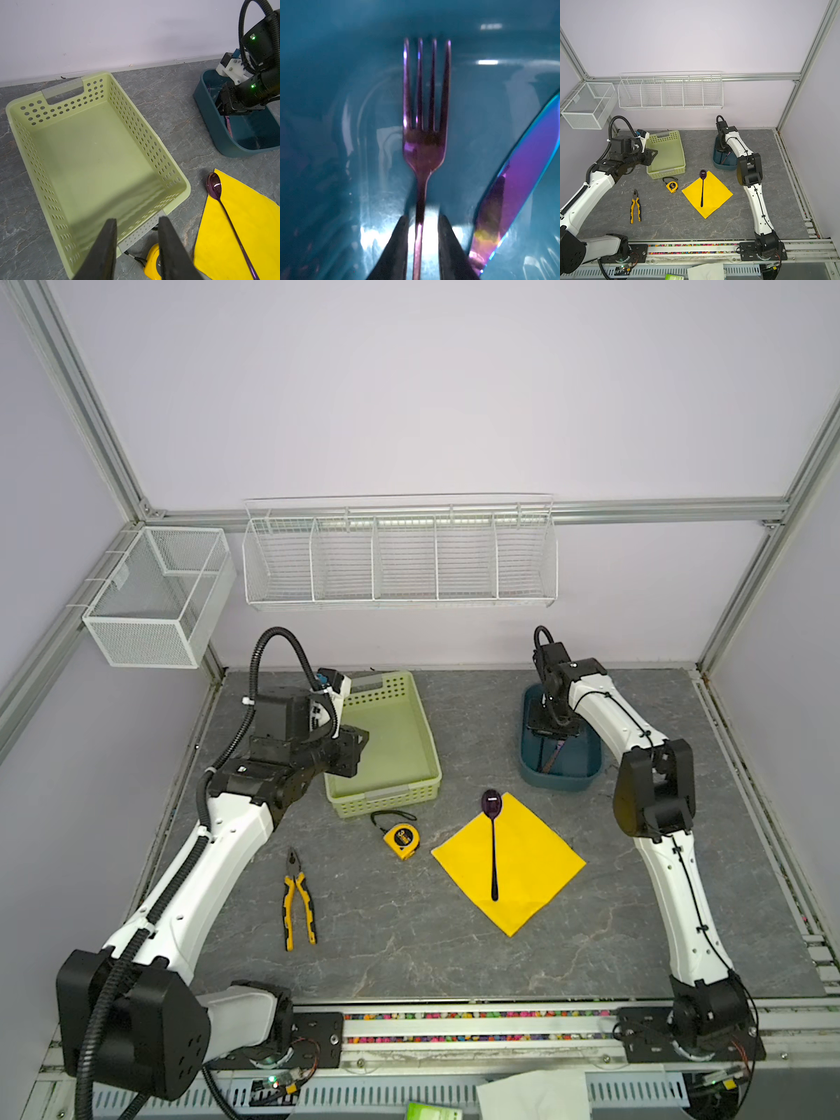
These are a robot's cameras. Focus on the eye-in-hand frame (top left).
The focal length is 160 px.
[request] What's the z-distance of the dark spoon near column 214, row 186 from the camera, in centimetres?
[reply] 34.9 centimetres
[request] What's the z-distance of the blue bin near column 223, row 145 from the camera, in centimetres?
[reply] 38.7 centimetres
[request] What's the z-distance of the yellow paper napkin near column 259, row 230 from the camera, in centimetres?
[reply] 34.5 centimetres
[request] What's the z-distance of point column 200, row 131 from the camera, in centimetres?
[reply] 43.4 centimetres
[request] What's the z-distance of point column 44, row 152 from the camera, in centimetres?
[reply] 32.5 centimetres
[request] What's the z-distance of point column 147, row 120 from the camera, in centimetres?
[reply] 41.7 centimetres
